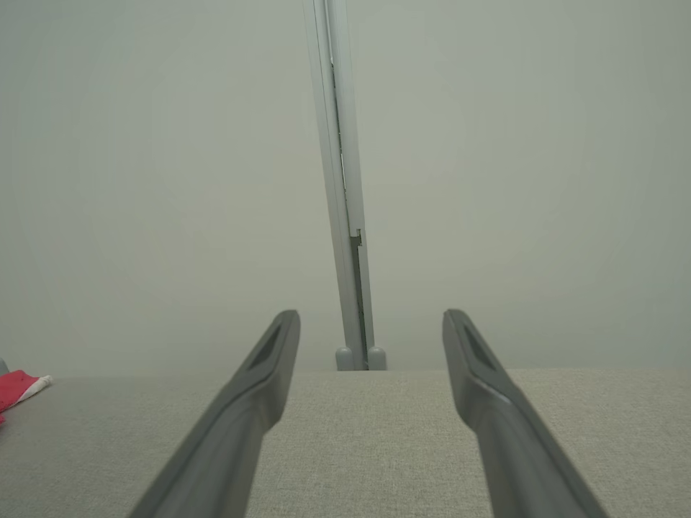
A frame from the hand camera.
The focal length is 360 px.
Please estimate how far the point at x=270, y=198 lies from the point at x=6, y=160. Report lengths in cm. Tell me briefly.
The distance from the point at x=270, y=198 to the point at x=6, y=160 is 59.7 centimeters.
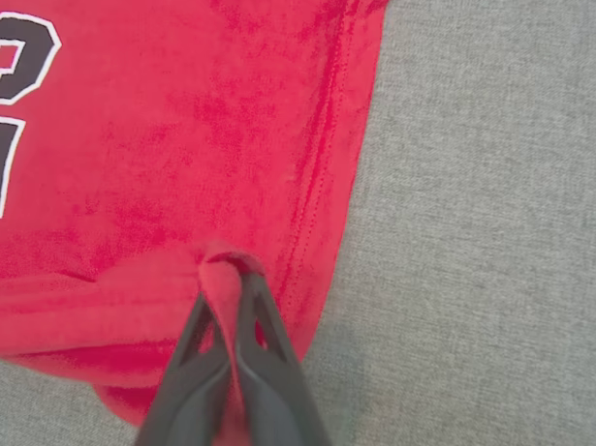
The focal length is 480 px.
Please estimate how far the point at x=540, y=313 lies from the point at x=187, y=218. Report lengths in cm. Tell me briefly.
The distance from the point at x=540, y=313 to the point at x=187, y=218 is 12.6 centimeters.
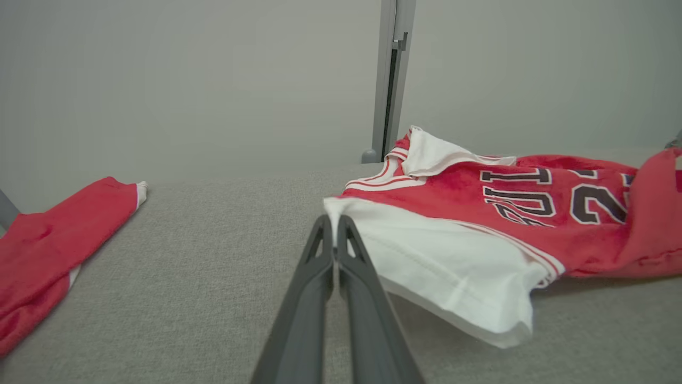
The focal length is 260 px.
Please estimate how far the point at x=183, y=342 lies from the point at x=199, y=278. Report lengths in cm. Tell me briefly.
The distance from the point at x=183, y=342 to the point at x=199, y=278 is 5.0 centimeters.
